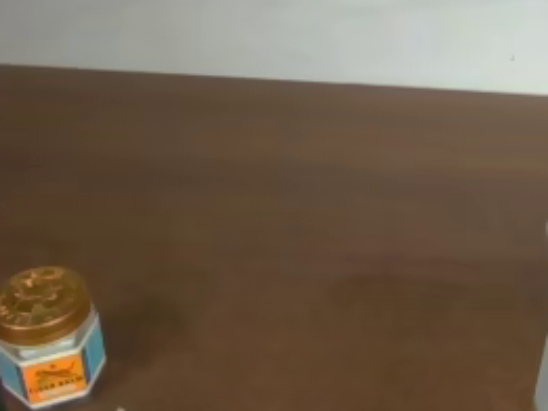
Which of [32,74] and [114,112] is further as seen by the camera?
[32,74]

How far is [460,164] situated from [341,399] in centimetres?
24.4

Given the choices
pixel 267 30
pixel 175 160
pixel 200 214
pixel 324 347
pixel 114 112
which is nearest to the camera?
pixel 324 347

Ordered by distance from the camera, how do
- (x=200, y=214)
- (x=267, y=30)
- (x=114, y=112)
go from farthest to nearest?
1. (x=267, y=30)
2. (x=114, y=112)
3. (x=200, y=214)

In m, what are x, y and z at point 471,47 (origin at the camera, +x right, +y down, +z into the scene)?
(0.178, -0.143, 0.594)

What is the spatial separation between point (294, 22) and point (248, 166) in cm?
17.7

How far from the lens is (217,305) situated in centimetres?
36.8

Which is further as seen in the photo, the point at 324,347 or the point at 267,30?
the point at 267,30

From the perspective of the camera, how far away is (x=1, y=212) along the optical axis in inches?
17.23

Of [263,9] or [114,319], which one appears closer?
[114,319]

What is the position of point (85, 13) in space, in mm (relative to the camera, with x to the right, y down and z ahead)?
(-166, -171, 618)

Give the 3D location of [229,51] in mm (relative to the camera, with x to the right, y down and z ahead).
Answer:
(-39, -141, 622)

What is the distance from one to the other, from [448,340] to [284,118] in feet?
0.875

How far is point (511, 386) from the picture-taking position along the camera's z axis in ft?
1.045

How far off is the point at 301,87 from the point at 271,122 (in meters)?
0.076

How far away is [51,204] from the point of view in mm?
447

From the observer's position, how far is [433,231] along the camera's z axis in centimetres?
42.5

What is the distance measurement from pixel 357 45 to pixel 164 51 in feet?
0.577

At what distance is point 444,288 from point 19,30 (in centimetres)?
45.9

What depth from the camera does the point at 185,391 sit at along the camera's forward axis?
31.8cm

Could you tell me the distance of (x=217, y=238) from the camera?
0.418 meters

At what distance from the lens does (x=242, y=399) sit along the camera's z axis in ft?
1.031

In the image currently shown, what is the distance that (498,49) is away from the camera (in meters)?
0.592
